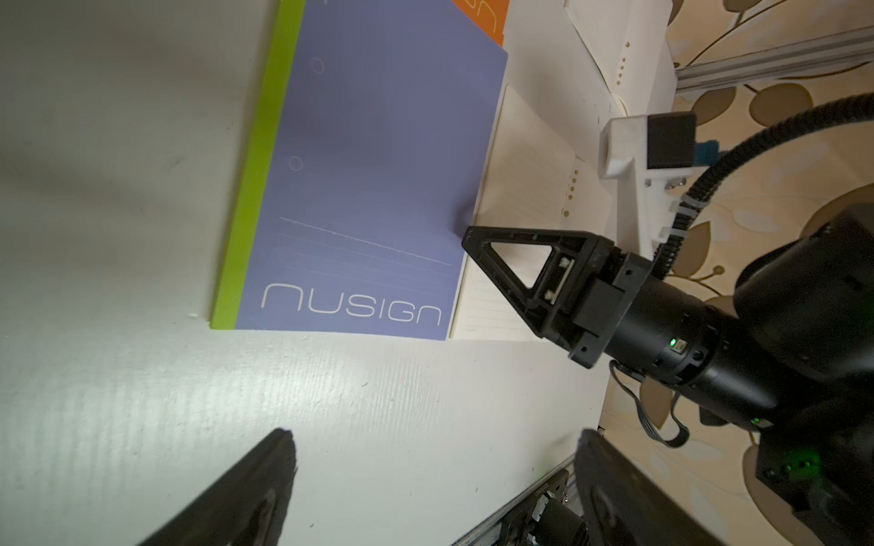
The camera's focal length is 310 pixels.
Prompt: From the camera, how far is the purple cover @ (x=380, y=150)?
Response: Approximately 18.9 centimeters.

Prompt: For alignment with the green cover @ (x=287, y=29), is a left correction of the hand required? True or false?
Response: true

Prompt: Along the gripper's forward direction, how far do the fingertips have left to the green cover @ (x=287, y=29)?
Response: About 11.5 centimeters, forward only.

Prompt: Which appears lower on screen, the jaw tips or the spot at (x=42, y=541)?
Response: In the picture, the spot at (x=42, y=541) appears lower than the jaw tips.

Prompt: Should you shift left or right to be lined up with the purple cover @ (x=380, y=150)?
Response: Left.

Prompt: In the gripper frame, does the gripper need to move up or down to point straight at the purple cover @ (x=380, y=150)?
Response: It's up in the gripper's frame.

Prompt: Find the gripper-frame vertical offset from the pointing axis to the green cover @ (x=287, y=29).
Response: Jog 11.9 centimeters up.

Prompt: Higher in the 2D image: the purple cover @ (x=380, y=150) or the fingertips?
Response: The purple cover @ (x=380, y=150) is higher in the 2D image.

